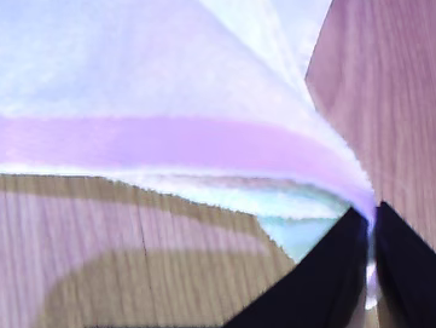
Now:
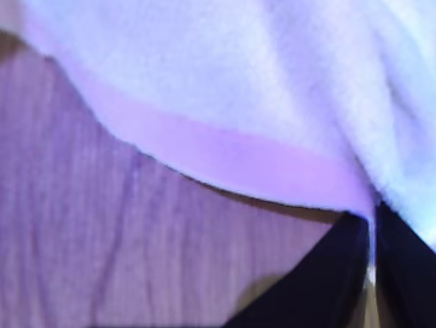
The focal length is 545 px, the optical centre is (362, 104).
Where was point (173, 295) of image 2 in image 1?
out of view
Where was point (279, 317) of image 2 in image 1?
on the gripper
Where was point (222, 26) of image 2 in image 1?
out of view
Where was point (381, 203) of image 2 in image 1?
moved
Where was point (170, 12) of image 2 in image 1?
out of view
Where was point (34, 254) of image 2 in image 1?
out of view
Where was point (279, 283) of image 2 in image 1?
on the gripper
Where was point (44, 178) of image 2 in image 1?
out of view
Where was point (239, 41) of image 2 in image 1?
out of view
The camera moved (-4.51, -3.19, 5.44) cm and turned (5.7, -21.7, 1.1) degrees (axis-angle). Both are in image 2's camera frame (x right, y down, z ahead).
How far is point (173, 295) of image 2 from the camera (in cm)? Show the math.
In image 1: out of view, so can't triangulate
Depth by eye ≈ 12.9 cm
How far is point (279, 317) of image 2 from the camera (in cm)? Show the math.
In image 1: it moves with the camera, so can't triangulate
Depth by eye ≈ 8.1 cm
